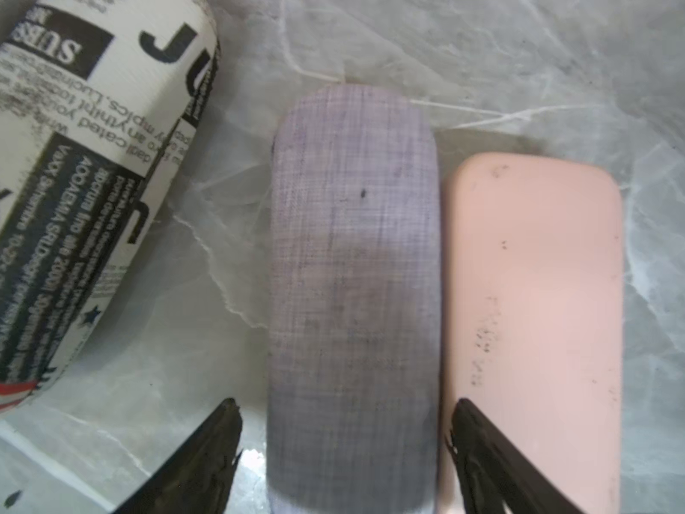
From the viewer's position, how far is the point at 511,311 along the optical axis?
0.334 feet

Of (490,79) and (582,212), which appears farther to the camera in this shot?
(490,79)

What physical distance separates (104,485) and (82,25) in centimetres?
15.8

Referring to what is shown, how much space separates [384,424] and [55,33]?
153 millimetres

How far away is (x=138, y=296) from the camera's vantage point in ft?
0.401

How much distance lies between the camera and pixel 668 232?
0.463 ft

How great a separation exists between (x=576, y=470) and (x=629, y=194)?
0.400 feet

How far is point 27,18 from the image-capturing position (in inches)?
3.65

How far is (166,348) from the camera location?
4.82 inches

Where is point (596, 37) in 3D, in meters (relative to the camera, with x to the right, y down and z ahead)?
(0.127, -0.102, 0.141)

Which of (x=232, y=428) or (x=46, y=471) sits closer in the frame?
(x=232, y=428)

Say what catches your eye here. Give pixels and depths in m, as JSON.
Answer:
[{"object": "printed case", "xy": [52, 200], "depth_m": 0.084}, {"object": "woven case", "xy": [354, 290], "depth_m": 0.093}, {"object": "smooth case", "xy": [536, 311], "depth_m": 0.102}]

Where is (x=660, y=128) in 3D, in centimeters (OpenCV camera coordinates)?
(16.0, -6.1, 14.2)

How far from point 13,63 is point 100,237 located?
54mm

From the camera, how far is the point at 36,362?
94mm

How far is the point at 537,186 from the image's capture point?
105 millimetres

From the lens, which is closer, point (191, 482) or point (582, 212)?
point (191, 482)

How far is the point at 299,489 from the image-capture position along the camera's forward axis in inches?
3.78
